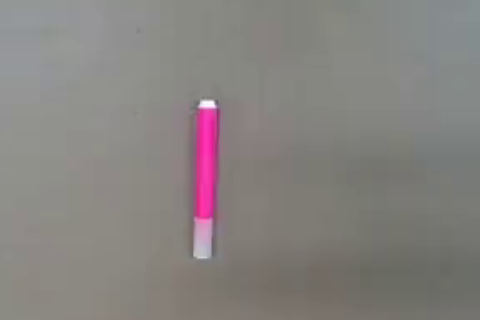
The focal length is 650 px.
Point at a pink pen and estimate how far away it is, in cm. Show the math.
Location: (207, 107)
Edges: (202, 259), (208, 101)
Size in the image = √((208 - 202)² + (259 - 101)²) = 158 px
Physical size ≈ 13.4 cm
Depth = focal length · physical size / size in the image = 650 · 13.4 / 158 = 55.1 cm
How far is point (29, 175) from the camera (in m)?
0.56
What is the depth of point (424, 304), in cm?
57.0
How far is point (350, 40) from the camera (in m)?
0.52
